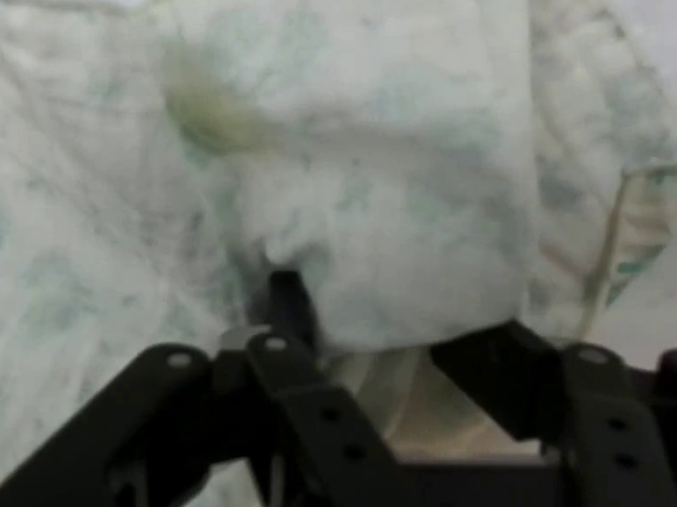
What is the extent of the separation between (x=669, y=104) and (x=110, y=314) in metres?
0.145

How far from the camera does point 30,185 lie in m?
0.156

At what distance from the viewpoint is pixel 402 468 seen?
8.7cm

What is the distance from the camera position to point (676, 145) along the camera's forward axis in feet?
0.526

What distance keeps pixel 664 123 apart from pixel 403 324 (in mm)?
76

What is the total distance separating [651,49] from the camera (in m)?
0.159

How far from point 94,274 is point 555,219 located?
116 mm

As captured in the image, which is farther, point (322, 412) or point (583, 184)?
point (583, 184)

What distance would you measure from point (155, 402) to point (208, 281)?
0.062m

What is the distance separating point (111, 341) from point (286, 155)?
0.068 meters

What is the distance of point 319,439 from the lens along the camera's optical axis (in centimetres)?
9.2

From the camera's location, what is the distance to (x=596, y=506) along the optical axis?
8.1cm

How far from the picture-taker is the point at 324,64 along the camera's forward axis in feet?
0.470

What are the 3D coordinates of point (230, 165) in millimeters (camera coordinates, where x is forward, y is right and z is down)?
(157, -27, -22)

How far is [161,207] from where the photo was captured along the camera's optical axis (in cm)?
16.0

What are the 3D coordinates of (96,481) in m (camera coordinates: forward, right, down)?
(0.085, -0.033, 0.031)

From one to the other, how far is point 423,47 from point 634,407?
8.2cm

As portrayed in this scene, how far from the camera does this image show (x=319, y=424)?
95 mm

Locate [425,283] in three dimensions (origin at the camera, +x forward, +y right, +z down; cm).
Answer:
(14.8, 1.9, 0.7)

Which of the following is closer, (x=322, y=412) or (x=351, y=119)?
(x=322, y=412)

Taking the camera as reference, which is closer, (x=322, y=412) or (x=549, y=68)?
(x=322, y=412)
